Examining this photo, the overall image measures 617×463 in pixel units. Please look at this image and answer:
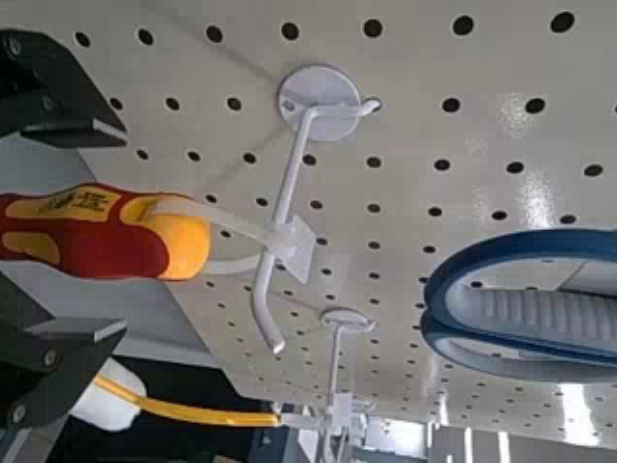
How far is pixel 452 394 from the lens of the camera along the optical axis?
1.201ft

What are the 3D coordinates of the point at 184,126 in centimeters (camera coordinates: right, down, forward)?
(-5.6, -4.8, 19.0)

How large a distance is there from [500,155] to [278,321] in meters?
0.21

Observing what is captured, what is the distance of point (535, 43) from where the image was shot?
13.5 centimetres

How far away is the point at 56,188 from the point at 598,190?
33.2cm

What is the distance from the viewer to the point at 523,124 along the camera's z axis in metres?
0.16

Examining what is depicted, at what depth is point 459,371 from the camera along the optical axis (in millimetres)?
329

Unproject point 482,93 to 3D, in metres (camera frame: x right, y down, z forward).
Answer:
(0.063, -0.050, 0.151)

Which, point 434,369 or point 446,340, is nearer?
point 446,340

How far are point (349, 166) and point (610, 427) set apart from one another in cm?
35.9

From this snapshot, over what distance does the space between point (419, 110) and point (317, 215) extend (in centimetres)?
7.8

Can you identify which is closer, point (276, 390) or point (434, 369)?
point (434, 369)

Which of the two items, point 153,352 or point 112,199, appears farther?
point 153,352

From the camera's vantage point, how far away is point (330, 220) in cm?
21.9

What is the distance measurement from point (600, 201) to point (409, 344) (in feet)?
0.56

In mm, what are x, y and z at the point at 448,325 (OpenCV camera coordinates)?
(36, 24, 107)

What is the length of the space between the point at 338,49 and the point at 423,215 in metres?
0.09

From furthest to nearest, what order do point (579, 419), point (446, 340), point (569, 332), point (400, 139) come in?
point (579, 419) → point (400, 139) → point (446, 340) → point (569, 332)

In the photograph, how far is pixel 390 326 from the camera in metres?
0.29

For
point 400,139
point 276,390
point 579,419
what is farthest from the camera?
point 276,390

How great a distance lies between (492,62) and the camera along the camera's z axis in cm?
14.2

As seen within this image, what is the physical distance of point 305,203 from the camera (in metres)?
0.21

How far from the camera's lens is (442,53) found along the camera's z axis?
0.14 m
